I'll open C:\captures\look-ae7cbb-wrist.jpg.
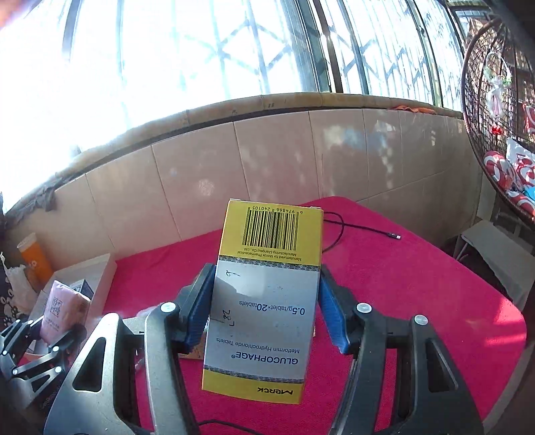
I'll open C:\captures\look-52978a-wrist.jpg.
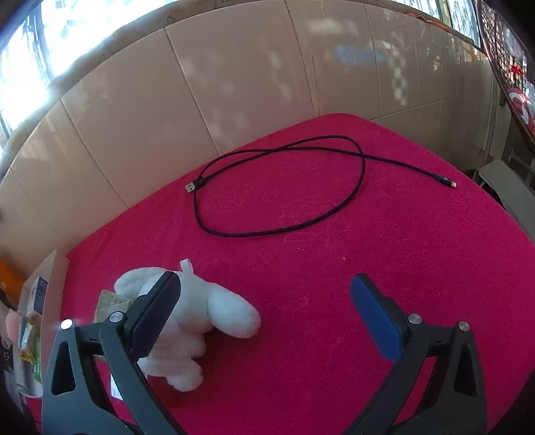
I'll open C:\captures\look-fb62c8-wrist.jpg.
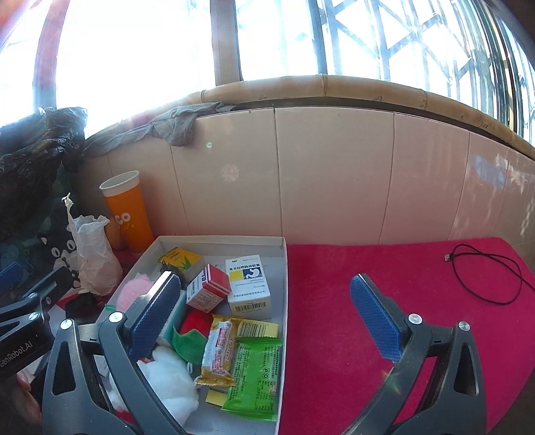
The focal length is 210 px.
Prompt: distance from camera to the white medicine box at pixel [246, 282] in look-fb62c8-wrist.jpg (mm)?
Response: 249 millimeters

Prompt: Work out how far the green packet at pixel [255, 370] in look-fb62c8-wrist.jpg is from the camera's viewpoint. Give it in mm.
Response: 161 millimeters

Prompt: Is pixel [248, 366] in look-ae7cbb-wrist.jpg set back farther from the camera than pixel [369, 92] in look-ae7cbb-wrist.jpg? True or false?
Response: false

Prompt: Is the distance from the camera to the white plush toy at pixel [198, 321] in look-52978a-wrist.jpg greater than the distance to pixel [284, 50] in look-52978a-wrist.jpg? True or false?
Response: false

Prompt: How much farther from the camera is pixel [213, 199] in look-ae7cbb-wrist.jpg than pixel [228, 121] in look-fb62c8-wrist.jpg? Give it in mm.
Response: 180 millimeters

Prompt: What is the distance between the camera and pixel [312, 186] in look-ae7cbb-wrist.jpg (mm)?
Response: 555 millimeters

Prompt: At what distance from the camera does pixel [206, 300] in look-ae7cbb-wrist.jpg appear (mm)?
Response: 98 millimeters

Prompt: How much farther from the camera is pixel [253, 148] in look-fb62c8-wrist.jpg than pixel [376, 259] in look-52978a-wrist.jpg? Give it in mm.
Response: 179 millimeters

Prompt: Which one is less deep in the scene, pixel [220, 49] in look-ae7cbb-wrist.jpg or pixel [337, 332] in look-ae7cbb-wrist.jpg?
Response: pixel [337, 332] in look-ae7cbb-wrist.jpg

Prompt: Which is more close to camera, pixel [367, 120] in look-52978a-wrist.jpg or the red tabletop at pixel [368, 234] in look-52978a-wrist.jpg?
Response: the red tabletop at pixel [368, 234] in look-52978a-wrist.jpg

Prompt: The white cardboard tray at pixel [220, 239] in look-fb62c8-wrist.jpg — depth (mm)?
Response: 367 millimeters

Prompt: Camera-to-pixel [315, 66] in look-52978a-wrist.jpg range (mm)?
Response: 289 millimeters

